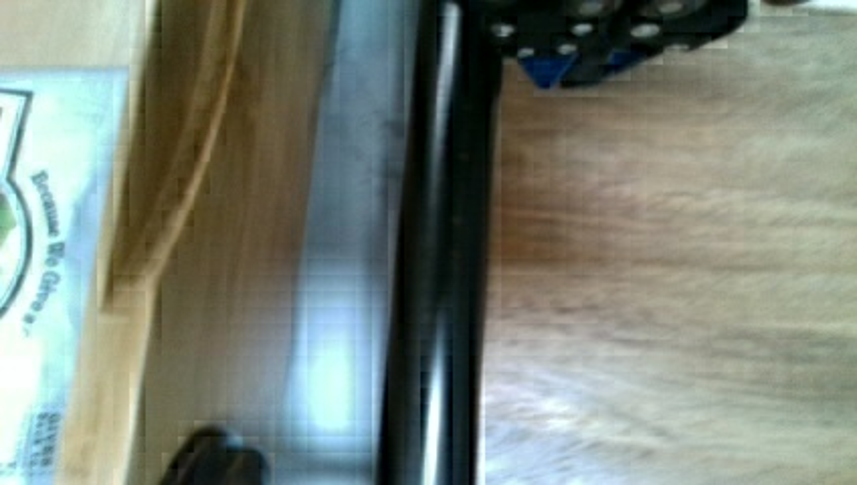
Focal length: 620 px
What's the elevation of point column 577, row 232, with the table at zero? 0.0cm.
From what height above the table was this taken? 20.5cm.
